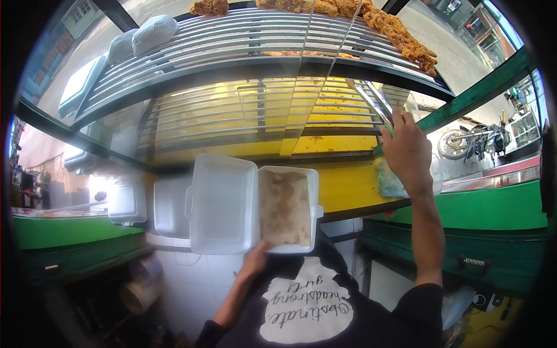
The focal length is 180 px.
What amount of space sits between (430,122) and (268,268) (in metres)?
0.44

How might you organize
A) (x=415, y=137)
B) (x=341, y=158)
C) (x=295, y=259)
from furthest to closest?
(x=341, y=158), (x=295, y=259), (x=415, y=137)

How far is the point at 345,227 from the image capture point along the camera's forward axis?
1.28 meters

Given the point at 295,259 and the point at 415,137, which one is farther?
the point at 295,259

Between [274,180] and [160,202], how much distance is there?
1.007 feet

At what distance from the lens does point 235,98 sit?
407 millimetres

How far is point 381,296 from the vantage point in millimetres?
844

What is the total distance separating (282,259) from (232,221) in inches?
5.25

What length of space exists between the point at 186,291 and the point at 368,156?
1695 mm

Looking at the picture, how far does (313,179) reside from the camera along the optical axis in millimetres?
381

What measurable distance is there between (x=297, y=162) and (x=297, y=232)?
0.18m

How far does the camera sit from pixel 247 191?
1.197 ft

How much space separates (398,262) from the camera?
776 millimetres

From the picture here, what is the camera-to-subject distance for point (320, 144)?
1.537ft

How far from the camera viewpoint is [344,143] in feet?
1.56

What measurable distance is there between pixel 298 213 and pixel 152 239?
4.250 ft

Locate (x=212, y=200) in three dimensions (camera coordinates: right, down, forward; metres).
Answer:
(-0.137, 0.056, 0.331)

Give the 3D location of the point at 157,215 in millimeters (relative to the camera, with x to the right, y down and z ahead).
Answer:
(-330, 116, 377)

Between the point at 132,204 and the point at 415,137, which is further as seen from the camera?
the point at 132,204

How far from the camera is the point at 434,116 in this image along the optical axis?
0.747 ft

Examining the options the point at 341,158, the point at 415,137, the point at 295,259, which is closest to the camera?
the point at 415,137

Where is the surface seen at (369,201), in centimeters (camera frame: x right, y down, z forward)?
(26.4, 9.1, 49.1)

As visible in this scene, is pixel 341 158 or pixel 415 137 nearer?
pixel 415 137
